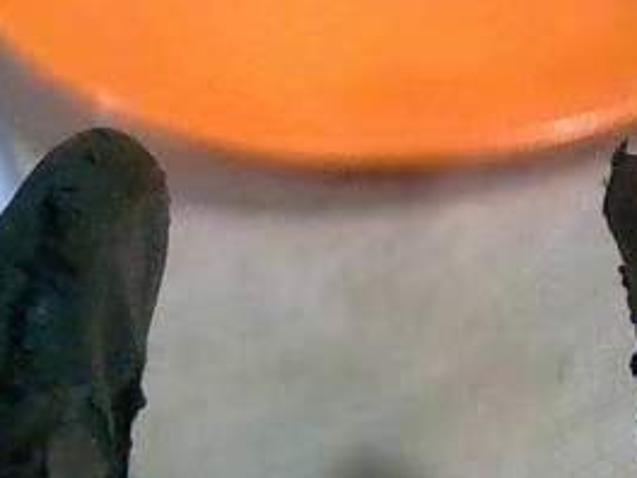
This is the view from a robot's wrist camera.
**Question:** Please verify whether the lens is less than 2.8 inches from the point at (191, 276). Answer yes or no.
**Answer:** no

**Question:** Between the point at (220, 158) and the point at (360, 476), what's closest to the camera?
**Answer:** The point at (360, 476), by the look of it.

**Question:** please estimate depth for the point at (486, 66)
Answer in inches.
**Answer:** The depth is 7.1 inches.

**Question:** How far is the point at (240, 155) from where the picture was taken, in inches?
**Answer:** Close to 6.7 inches.

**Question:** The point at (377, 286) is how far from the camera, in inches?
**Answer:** It's about 6.5 inches away.

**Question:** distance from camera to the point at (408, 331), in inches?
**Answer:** 6.3 inches, roughly.

